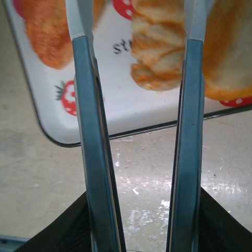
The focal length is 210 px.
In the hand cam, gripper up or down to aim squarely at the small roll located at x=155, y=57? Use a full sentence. In the gripper's camera frame, the direction toward the small roll located at x=155, y=57 is up.
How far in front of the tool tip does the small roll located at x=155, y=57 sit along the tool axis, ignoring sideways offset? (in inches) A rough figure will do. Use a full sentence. The approach depth from the fingertips to the small roll located at x=155, y=57 is about 5 in.
